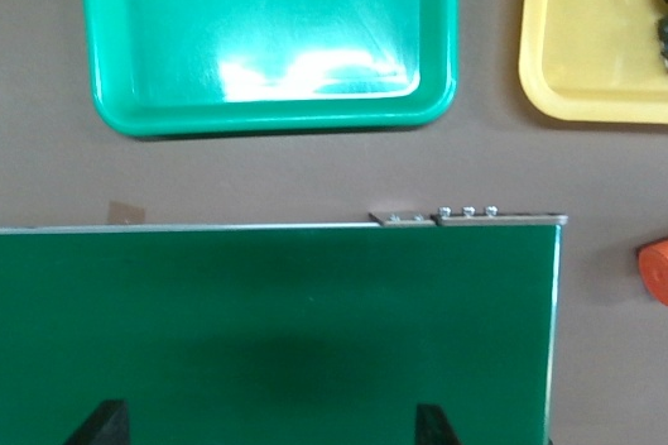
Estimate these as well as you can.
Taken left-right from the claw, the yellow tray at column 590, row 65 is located 213 mm right.
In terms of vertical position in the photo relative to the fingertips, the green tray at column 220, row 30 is further up.
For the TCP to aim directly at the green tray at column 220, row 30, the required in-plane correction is 51 mm left and 187 mm up.
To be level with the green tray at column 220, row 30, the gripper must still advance 213 mm.
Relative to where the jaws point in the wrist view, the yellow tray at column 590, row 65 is 161 mm up.
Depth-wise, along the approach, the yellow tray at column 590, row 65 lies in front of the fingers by 198 mm.
